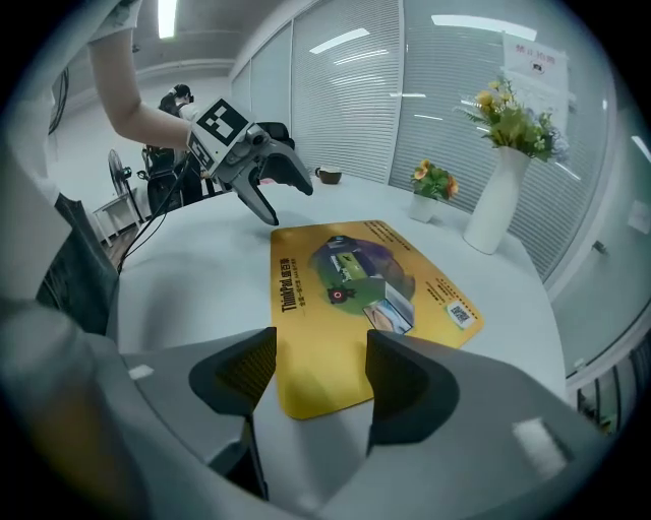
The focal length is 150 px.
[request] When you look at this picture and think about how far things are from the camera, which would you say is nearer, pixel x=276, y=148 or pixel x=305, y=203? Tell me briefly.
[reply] Closer: pixel x=276, y=148
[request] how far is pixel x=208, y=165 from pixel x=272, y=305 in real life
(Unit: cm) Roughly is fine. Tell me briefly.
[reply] About 20cm.
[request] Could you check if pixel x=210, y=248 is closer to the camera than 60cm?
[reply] Yes.
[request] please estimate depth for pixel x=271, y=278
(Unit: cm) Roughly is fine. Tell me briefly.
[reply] Roughly 19cm from the viewpoint.
